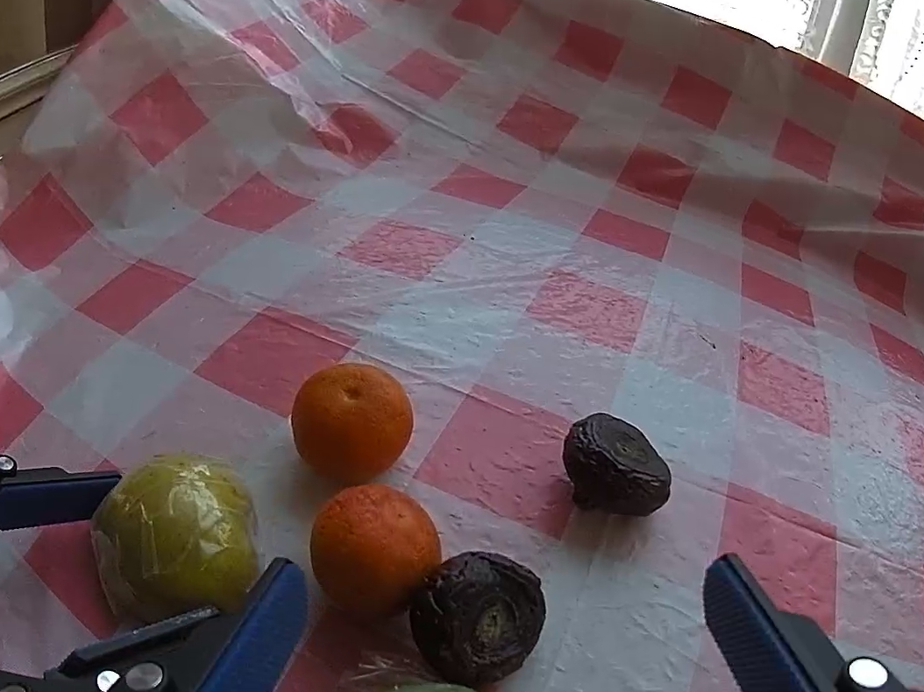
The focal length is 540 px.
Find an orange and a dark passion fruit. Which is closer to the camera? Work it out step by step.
Orange: pixel (351, 418), depth ≈ 16.6 cm
Dark passion fruit: pixel (477, 616), depth ≈ 13.2 cm
Compare the depths: 13.2 < 16.6
Closer to the camera: dark passion fruit
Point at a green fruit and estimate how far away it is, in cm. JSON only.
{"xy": [175, 545], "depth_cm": 12.9}
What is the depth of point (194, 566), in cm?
12.9
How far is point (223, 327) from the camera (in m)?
0.231
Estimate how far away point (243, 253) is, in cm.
27.4
